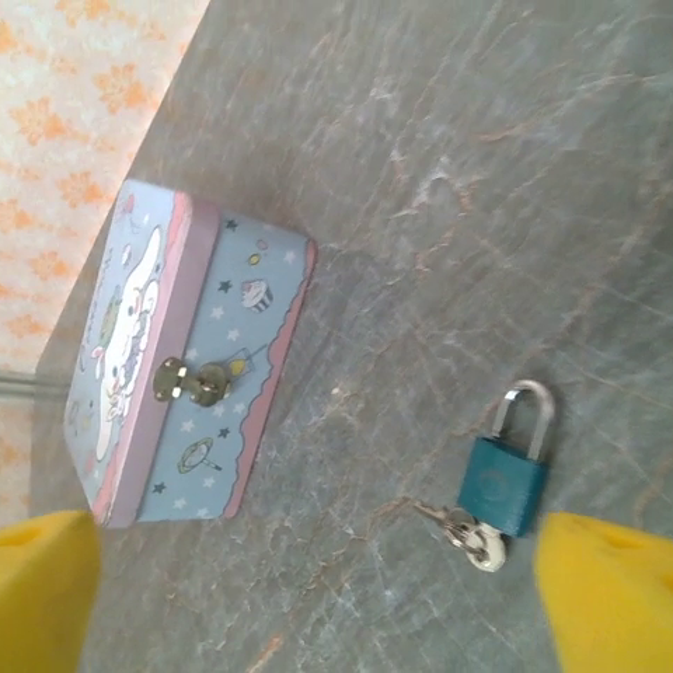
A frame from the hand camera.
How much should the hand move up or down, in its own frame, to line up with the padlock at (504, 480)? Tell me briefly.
You'd move 1.8 inches down.
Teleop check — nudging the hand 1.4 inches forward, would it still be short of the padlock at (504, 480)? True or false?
true
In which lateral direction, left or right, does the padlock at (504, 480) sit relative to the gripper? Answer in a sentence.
Aligning the TCP with the padlock at (504, 480) requires a shift to the right.
